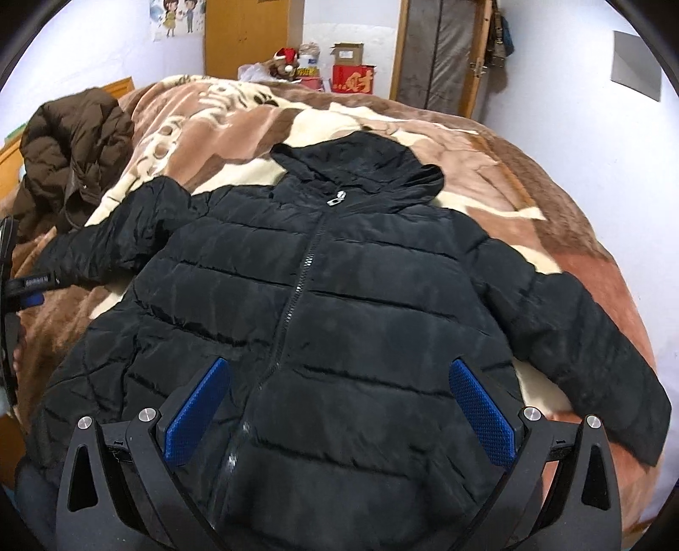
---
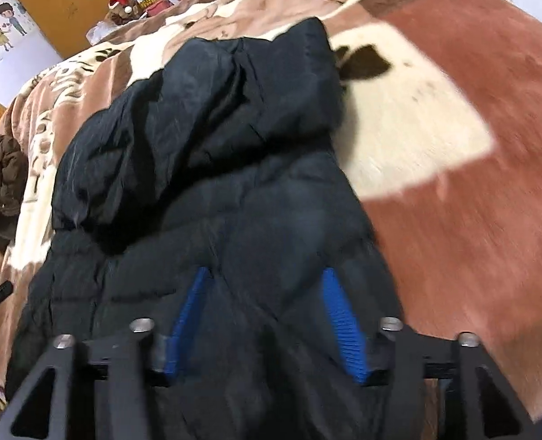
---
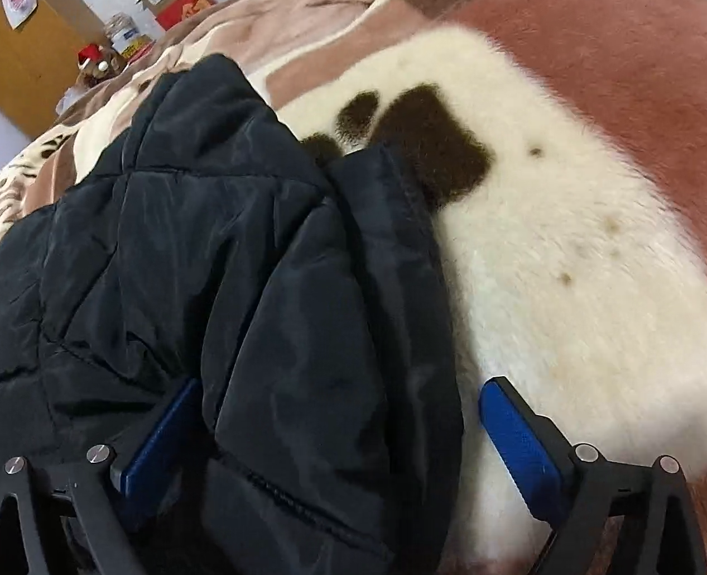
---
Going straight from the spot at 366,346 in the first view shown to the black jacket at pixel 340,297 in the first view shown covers 5.4cm.
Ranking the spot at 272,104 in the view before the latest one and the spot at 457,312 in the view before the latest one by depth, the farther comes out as the spot at 272,104 in the view before the latest one.
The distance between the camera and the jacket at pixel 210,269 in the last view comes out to 10.8cm.
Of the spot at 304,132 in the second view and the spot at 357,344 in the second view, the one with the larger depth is the spot at 304,132 in the second view.
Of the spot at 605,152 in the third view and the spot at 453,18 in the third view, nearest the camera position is the spot at 605,152 in the third view.
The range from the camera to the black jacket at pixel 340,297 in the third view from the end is 25.0cm.
